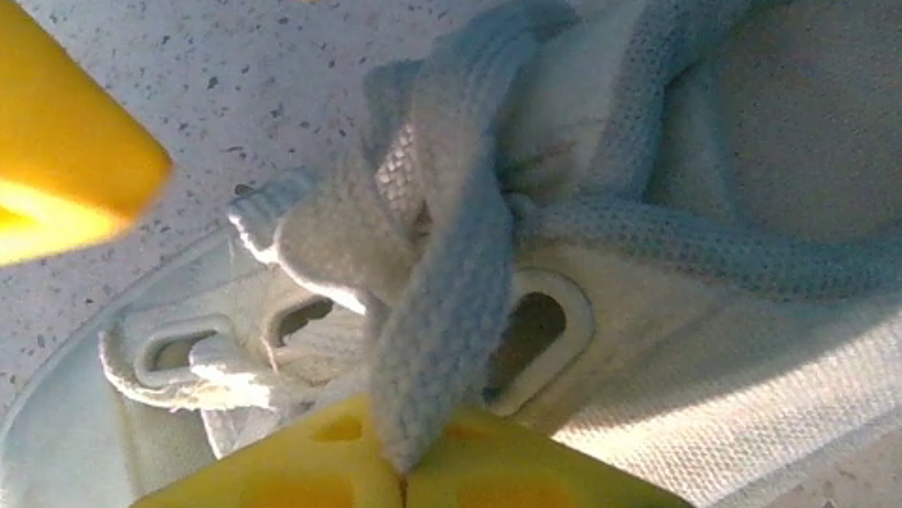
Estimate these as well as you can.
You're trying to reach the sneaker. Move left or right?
Right, I think.

